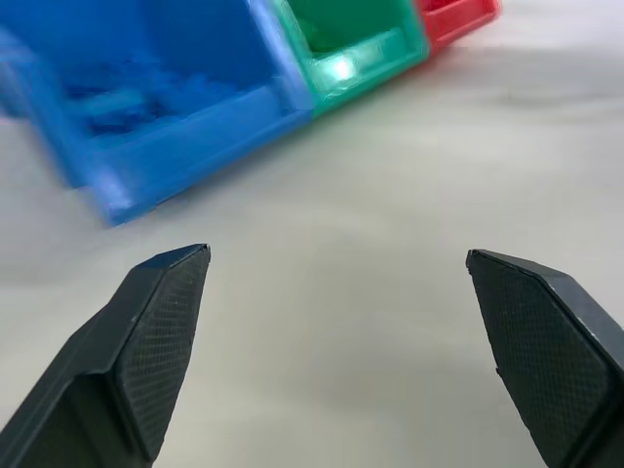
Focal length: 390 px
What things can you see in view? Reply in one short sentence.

I can see blue, green and red plastic bins on a pale surface, and two dark gripper fingers.

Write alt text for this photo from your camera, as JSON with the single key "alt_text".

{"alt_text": "Two dark gripper fingers over a pale surface, with a row of blue, green and red plastic bins behind them."}

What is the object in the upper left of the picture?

A blue plastic bin

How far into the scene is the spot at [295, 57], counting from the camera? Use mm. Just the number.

201

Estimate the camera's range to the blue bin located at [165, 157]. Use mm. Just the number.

158

